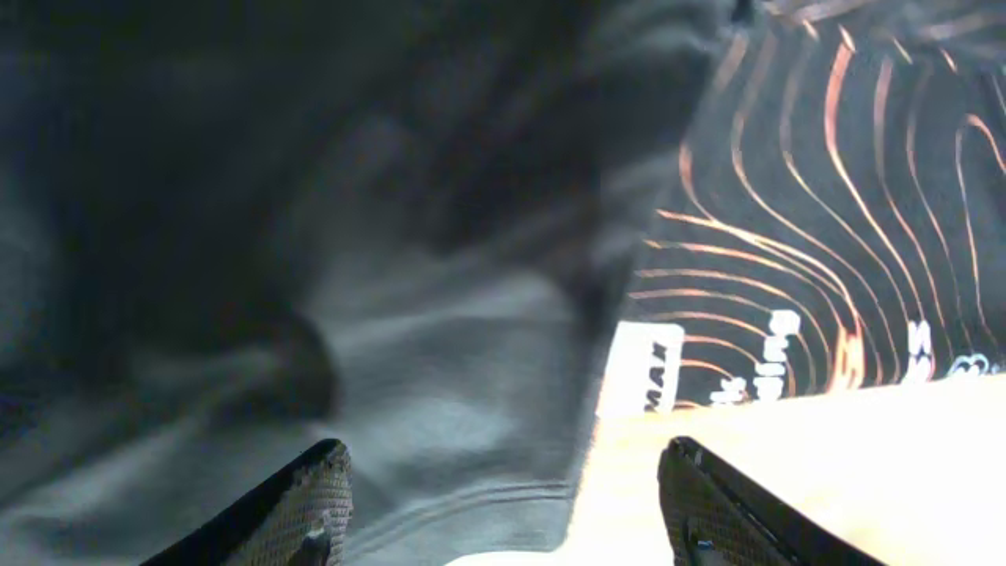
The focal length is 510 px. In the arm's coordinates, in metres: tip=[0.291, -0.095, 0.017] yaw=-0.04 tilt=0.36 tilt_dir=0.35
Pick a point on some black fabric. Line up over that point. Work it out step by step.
Black fabric: pixel (395, 316)
Where the gripper would land: (461, 386)
Gap right in the picture ≈ -0.015 m
Gap up in the picture ≈ 0.020 m
Picture right, in the arm's axes = (cos(yaw), sin(yaw)) = (cos(-0.04), sin(-0.04)) = (0.999, -0.040)
Picture up, in the arm's axes = (-sin(yaw), cos(yaw)) = (0.040, 0.999)
Move = gap right × picture right + gap up × picture up = -0.015 × (0.999, -0.040) + 0.020 × (0.040, 0.999) = (-0.014, 0.021) m
Target = tip + move = (0.291, -0.095) + (-0.014, 0.021) = (0.277, -0.074) m
Distance to move = √((-0.014)² + 0.021²) = 0.025 m
Already lined up (within 0.02 m)? 0.025 ≥ 0.02, so no
